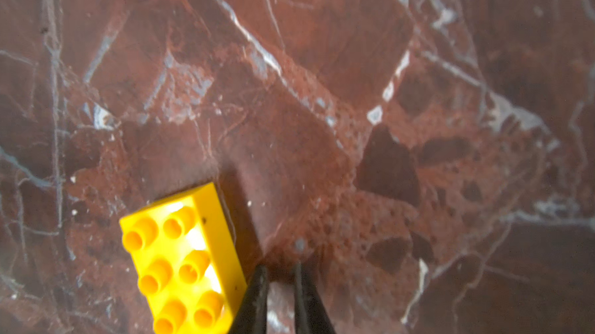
Input: In the photo, does the yellow brick at (x=177, y=238) appear to the left of the hand? (Y/N)
Output: Y
Input: camera to the yellow brick at (x=177, y=238) distance pls
No need to be exact.
Output: roughly 3 inches
Input: Say whether I should move up or down, in my camera's view, to point at the yellow brick at (x=177, y=238).
Output: up
